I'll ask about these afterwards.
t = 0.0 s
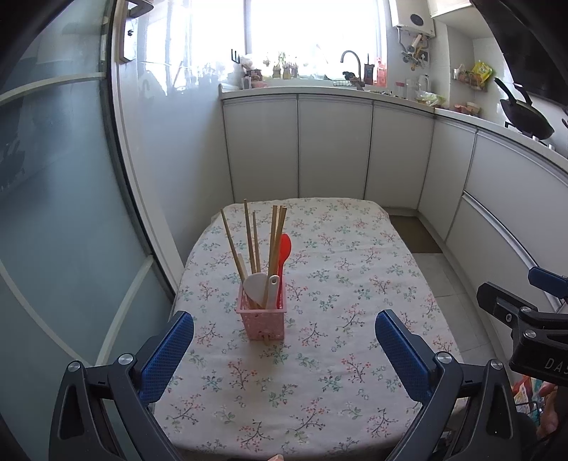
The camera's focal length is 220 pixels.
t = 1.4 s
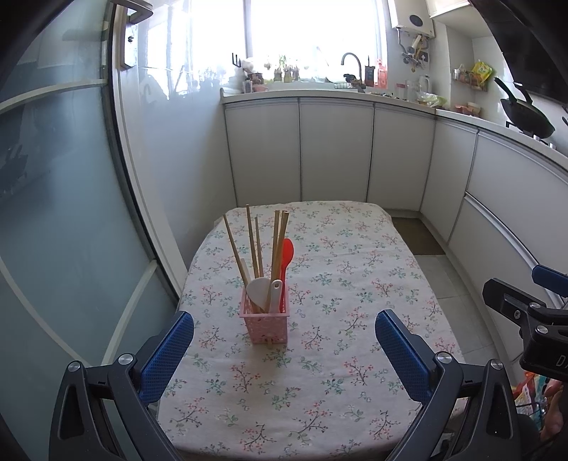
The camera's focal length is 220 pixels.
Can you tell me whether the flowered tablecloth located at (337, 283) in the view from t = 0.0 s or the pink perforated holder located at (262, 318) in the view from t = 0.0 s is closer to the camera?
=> pink perforated holder
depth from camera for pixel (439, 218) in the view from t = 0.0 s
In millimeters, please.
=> 1032
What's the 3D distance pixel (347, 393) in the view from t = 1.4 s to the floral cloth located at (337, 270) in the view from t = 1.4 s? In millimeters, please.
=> 310
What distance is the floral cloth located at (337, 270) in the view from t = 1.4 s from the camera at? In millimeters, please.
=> 546
